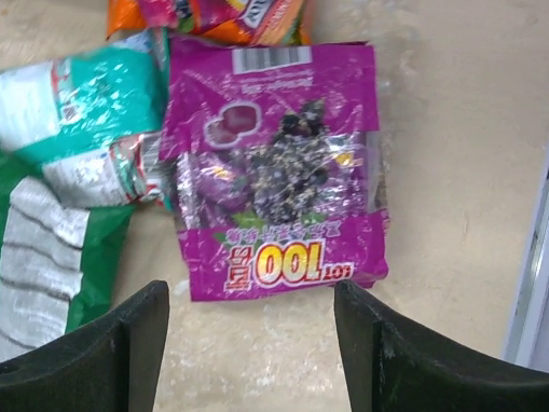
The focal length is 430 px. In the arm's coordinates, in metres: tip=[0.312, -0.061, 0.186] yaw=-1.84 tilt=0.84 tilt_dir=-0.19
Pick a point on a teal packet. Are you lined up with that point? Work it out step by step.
Teal packet: at (80, 115)
Going straight down, the gripper lands at: (269, 257)
Offset right in the image ≈ -0.131 m
Offset up in the image ≈ 0.097 m
Image right, in the arm's axes = (cos(yaw), sin(yaw)) = (cos(-1.84), sin(-1.84)) = (-0.266, -0.964)
Image up, in the arm's axes = (-sin(yaw), cos(yaw)) = (0.964, -0.266)
Move = offset right × image right + offset up × image up = -0.131 × (-0.266, -0.964) + 0.097 × (0.964, -0.266) = (0.128, 0.100) m
Target = tip + move = (0.312, -0.061) + (0.128, 0.100) = (0.440, 0.039) m
Distance to move = √(0.128² + 0.100²) = 0.162 m
Lined up (within 0.02 m)? 0.162 ≥ 0.02, so no
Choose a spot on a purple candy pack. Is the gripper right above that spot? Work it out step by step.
Purple candy pack: at (270, 128)
Going straight down, the gripper lands at: (269, 257)
Offset right in the image ≈ 0.001 m
Offset up in the image ≈ 0.080 m
Image right, in the arm's axes = (cos(yaw), sin(yaw)) = (cos(-1.84), sin(-1.84)) = (-0.266, -0.964)
Image up, in the arm's axes = (-sin(yaw), cos(yaw)) = (0.964, -0.266)
Move = offset right × image right + offset up × image up = 0.001 × (-0.266, -0.964) + 0.080 × (0.964, -0.266) = (0.077, -0.022) m
Target = tip + move = (0.312, -0.061) + (0.077, -0.022) = (0.389, -0.083) m
Distance to move = √(0.077² + (-0.022)²) = 0.080 m
Lined up (within 0.02 m)? 0.080 ≥ 0.02, so no
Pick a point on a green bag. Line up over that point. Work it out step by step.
Green bag: at (8, 270)
Going straight down, the gripper lands at: (269, 257)
Offset right in the image ≈ -0.188 m
Offset up in the image ≈ -0.010 m
Image right, in the arm's axes = (cos(yaw), sin(yaw)) = (cos(-1.84), sin(-1.84)) = (-0.266, -0.964)
Image up, in the arm's axes = (-sin(yaw), cos(yaw)) = (0.964, -0.266)
Move = offset right × image right + offset up × image up = -0.188 × (-0.266, -0.964) + (-0.010) × (0.964, -0.266) = (0.040, 0.184) m
Target = tip + move = (0.312, -0.061) + (0.040, 0.184) = (0.352, 0.123) m
Distance to move = √(0.040² + 0.184²) = 0.188 m
Lined up before moving (within 0.02 m)? 0.188 ≥ 0.02, so no
